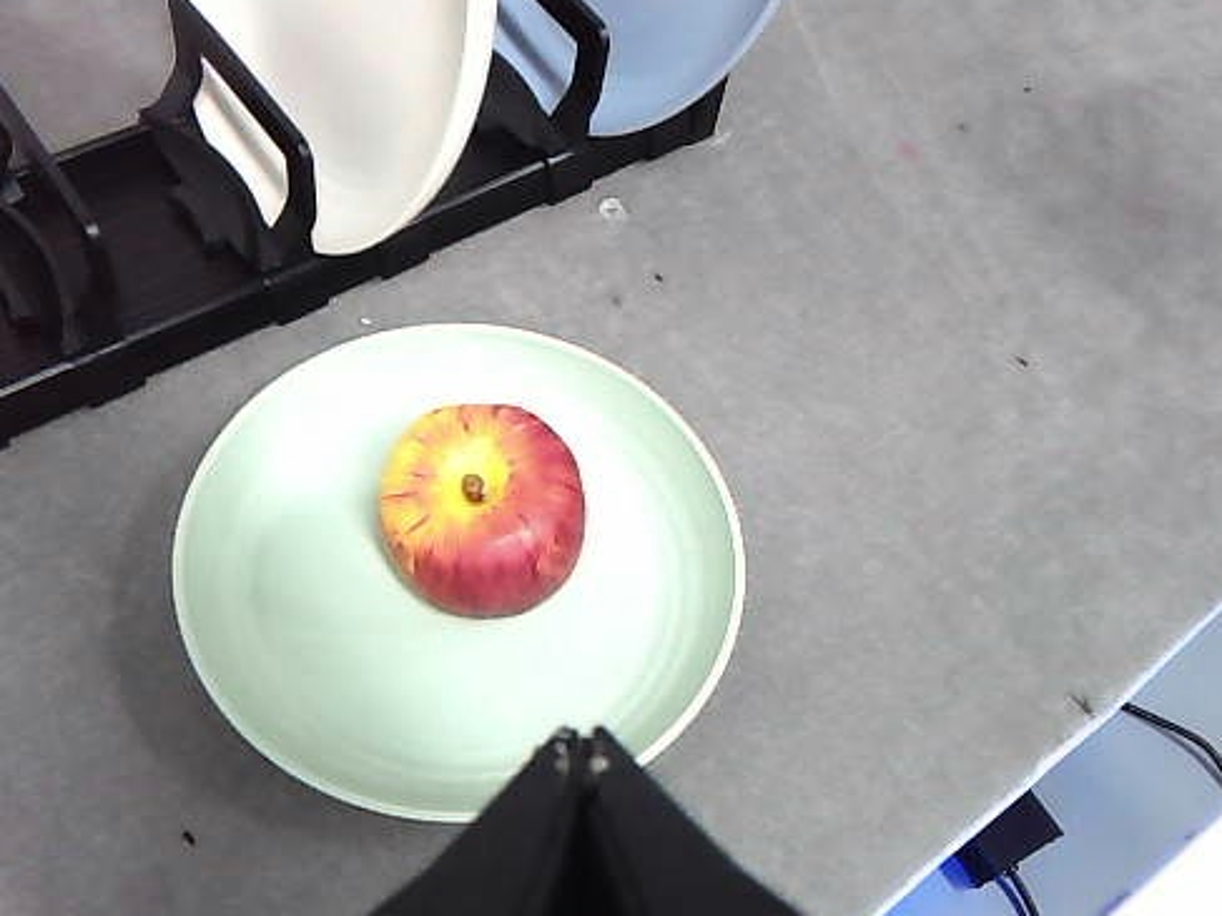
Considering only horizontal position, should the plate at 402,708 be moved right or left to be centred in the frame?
right

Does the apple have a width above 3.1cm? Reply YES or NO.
YES

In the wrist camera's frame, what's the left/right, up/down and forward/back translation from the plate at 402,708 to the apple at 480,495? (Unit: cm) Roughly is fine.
3cm to the right / 7cm up / 3cm back

